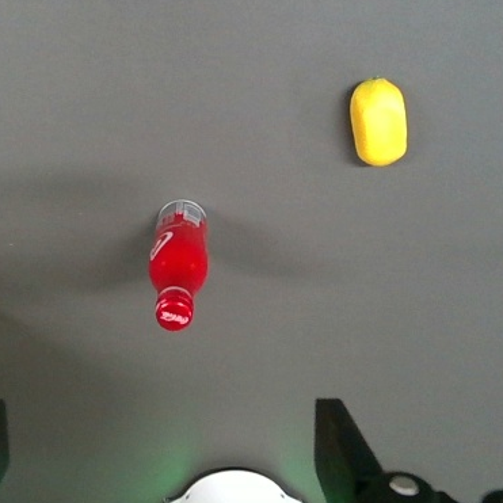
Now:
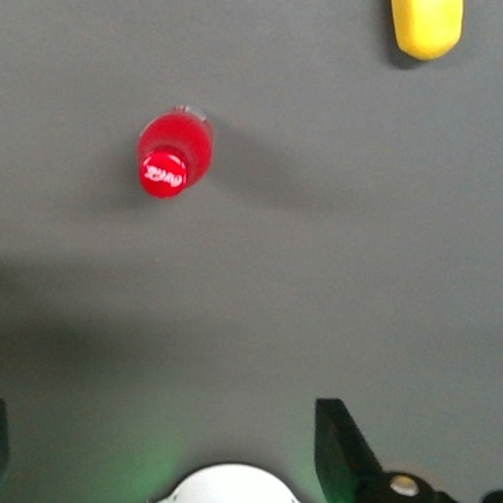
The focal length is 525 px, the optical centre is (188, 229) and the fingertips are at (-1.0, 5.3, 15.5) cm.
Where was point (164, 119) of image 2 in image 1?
[170, 236]
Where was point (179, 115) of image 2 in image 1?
[181, 226]
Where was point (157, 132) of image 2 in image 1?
[166, 251]
